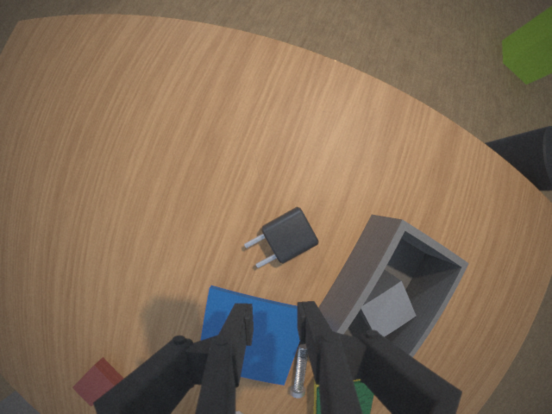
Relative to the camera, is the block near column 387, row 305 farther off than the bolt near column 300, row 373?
No
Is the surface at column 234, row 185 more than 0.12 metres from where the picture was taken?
Yes
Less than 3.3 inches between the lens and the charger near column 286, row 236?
No
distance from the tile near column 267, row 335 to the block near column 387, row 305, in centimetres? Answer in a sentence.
The real-world distance between the tile near column 267, row 335 and the block near column 387, row 305 is approximately 10.8 centimetres.
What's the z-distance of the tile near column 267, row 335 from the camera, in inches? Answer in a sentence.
The depth of the tile near column 267, row 335 is 8.4 inches.
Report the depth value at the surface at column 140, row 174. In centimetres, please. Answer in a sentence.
The surface at column 140, row 174 is at a depth of 21.7 centimetres.
